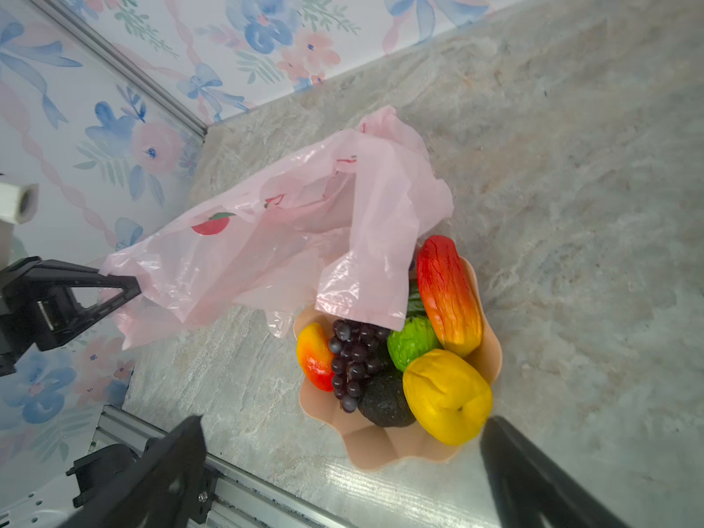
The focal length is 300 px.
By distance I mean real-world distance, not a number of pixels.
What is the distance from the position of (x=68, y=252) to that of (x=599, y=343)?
36.18 inches

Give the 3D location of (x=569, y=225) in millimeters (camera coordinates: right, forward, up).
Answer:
(254, 355, 42)

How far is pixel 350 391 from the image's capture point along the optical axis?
1.084ft

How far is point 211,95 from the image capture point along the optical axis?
2.522 ft

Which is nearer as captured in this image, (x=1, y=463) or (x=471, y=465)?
(x=471, y=465)

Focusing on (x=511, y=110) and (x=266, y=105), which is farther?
(x=266, y=105)

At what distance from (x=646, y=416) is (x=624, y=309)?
0.09 metres

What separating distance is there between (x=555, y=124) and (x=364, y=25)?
15.21 inches

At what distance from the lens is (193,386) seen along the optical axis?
1.834 ft

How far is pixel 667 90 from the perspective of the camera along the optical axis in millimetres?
351

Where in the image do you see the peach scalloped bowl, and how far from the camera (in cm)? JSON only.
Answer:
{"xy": [400, 447], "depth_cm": 32.0}

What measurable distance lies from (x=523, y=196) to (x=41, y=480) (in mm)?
1001

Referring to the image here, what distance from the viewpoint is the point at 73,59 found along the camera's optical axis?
24.96 inches

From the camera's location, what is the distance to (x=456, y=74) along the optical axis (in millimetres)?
494

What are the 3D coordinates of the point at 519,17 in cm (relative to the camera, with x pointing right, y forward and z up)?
(26.0, 47.1, 36.0)

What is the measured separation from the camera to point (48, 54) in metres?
0.60

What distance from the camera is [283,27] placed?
0.59 m

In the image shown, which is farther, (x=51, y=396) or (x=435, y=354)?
(x=51, y=396)
